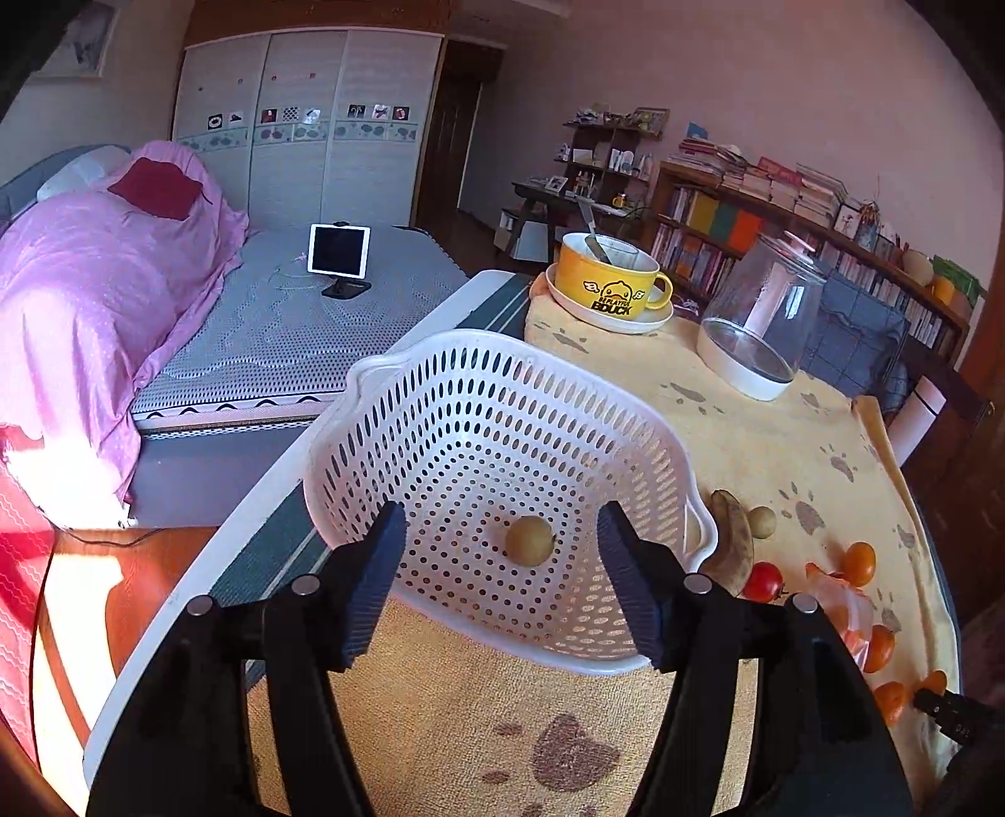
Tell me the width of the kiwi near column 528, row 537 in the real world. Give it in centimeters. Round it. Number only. 3
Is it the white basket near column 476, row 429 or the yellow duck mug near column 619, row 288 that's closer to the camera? white basket
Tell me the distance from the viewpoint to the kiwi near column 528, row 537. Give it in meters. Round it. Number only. 0.20
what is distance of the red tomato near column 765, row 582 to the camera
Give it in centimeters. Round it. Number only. 19
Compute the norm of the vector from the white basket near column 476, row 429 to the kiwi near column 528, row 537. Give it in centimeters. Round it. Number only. 9
